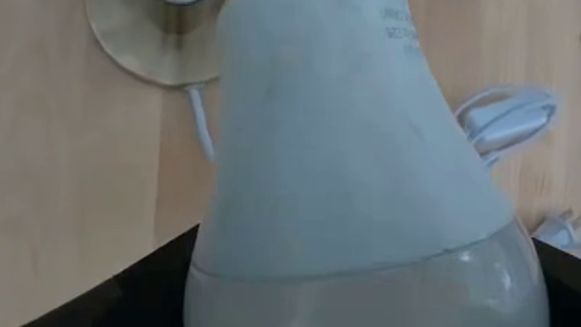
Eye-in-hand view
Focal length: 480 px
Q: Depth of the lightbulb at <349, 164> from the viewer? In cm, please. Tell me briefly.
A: The depth of the lightbulb at <349, 164> is 6.8 centimetres.
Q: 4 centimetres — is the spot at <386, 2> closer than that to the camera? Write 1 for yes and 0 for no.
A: 0
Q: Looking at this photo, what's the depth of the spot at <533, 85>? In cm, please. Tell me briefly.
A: From the lens, the spot at <533, 85> is about 35.1 centimetres away.
